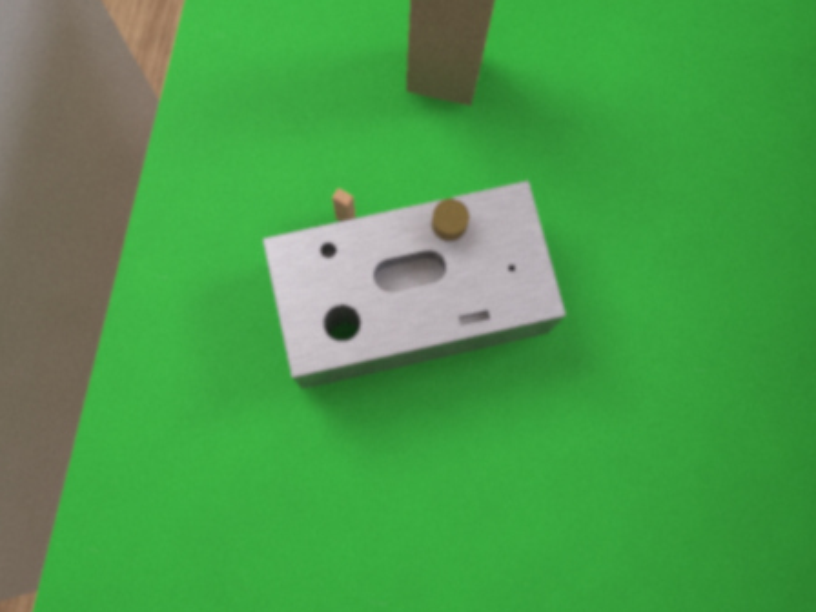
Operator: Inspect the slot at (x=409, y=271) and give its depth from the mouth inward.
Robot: roughly 22 mm
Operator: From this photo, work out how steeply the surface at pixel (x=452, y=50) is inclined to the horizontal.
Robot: roughly 90 deg
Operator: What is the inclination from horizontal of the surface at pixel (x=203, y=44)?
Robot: roughly 0 deg
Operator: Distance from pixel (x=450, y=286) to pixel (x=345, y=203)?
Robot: roughly 110 mm
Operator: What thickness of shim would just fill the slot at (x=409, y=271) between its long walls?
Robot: roughly 27 mm
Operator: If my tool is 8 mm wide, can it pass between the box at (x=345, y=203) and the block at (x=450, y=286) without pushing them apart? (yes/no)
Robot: yes
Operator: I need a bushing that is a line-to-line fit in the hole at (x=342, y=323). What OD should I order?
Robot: roughly 29 mm
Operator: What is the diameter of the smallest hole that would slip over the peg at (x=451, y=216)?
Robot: roughly 28 mm
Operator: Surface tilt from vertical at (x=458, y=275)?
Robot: roughly 90 deg
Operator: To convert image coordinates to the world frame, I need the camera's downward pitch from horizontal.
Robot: roughly 76 deg
